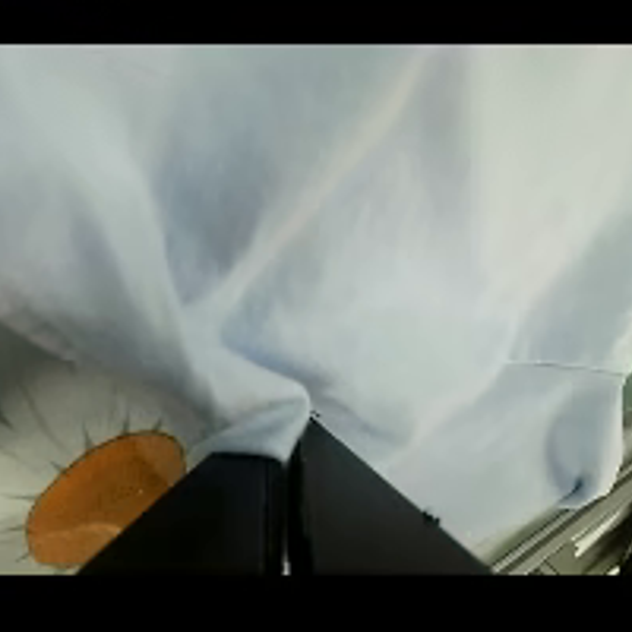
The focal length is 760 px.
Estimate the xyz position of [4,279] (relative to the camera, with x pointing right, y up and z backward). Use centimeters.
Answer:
(-4.9, 0.6, -11.8)

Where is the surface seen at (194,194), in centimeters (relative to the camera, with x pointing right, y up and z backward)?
(-2.2, 2.2, -13.4)

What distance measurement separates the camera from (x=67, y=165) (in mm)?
113

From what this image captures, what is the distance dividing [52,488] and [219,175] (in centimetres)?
7.1

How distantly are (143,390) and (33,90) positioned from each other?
2.48 inches

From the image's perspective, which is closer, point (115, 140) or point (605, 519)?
point (115, 140)

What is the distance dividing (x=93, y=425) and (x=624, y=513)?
50.3 centimetres

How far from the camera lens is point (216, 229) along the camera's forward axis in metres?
0.140

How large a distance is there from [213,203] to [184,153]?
0.012 meters

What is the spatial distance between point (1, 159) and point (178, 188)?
0.106 ft

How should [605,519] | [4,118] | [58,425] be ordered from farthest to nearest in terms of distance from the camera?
[605,519]
[58,425]
[4,118]

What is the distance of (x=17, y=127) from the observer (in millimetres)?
106

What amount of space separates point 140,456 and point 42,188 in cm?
6.9

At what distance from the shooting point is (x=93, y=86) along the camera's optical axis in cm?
11.1

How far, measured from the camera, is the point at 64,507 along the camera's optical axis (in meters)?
0.154

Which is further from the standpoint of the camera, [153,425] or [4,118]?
[153,425]

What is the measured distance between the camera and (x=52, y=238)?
11.8cm

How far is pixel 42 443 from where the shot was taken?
0.142 m

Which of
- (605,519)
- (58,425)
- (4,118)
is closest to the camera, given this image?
(4,118)

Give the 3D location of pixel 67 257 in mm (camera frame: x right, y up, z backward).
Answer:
(-40, 9, -121)

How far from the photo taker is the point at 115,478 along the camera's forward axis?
15.9 centimetres

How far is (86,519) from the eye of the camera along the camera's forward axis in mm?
160

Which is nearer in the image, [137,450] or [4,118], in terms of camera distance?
[4,118]
